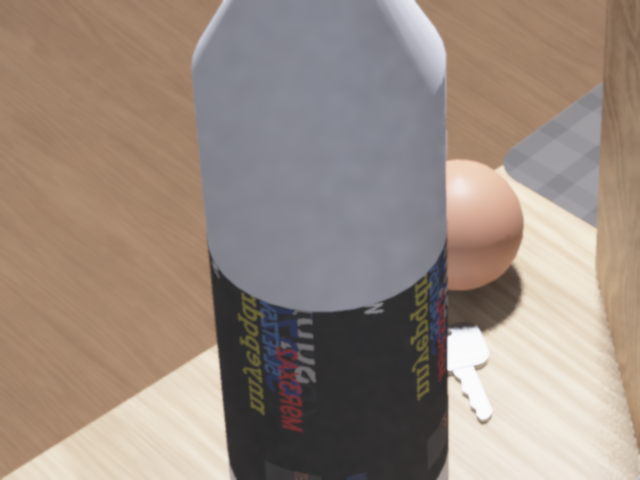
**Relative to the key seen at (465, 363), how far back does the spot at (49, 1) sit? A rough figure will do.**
1.4m.

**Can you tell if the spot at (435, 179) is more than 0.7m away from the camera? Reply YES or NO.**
YES.

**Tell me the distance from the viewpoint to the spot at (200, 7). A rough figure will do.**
2.4m.

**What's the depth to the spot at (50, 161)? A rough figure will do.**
2.3m.

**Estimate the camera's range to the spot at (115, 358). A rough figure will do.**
2.1m.

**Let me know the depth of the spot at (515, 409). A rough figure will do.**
1.1m.

